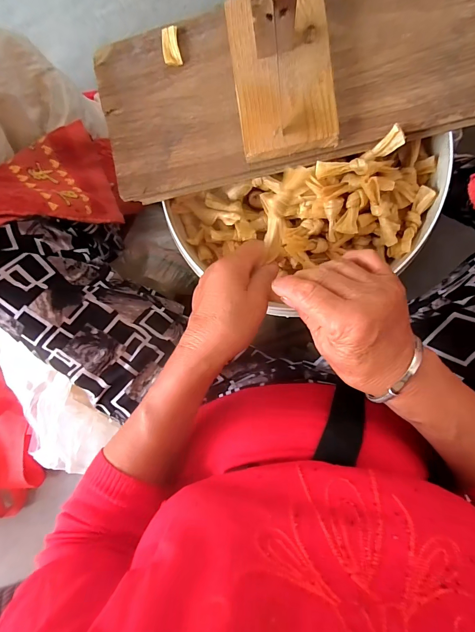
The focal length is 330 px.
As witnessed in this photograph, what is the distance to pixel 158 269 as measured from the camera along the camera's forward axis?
0.475 m

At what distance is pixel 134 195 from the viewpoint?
0.367 metres

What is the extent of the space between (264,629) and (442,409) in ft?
0.620

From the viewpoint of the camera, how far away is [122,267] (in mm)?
532

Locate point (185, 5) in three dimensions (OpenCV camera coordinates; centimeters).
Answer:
(-9.9, -59.4, 64.0)

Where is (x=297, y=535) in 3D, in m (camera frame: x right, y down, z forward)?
(0.036, 0.133, 0.203)

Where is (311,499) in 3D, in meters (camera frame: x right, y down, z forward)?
(0.050, 0.122, 0.223)

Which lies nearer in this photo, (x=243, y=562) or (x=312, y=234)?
(x=243, y=562)

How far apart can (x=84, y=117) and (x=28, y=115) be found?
0.092m

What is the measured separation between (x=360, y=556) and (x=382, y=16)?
1.450 feet

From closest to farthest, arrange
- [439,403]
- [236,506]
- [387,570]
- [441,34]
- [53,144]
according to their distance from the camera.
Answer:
1. [387,570]
2. [236,506]
3. [439,403]
4. [441,34]
5. [53,144]

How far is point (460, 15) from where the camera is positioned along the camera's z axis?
0.302 metres

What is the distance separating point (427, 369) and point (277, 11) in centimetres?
29.3

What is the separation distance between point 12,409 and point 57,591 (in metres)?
0.634

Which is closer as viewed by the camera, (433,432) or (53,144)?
(433,432)

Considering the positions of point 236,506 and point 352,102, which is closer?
point 236,506

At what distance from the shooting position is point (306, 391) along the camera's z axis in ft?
1.031

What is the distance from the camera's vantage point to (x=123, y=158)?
1.196 feet

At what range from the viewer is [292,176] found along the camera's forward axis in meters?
0.295

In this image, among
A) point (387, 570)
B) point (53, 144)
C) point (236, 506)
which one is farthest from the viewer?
point (53, 144)

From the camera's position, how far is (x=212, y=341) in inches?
10.77

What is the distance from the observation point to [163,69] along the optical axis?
0.350m
